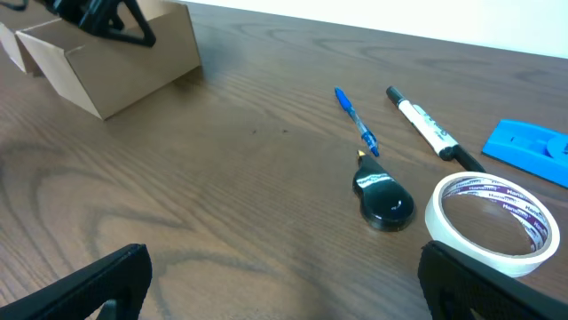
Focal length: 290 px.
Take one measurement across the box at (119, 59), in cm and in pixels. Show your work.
Real size ≈ 22.1 cm
Endpoints: (47, 78), (194, 41)
Apparent size = √((194 − 47)² + (78 − 41)²) = 152 px
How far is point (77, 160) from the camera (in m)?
0.345
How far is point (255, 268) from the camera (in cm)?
23.7
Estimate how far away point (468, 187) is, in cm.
27.0
